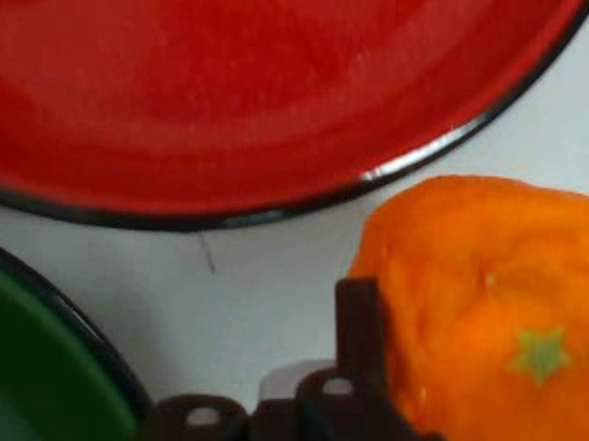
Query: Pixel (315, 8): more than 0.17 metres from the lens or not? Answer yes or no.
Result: Yes.
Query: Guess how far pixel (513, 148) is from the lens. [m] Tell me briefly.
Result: Looks like 0.313 metres.
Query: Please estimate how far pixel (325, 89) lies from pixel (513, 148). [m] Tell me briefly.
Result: I get 0.054 metres.
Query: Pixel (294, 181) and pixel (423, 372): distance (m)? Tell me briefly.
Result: About 0.107 metres apart.
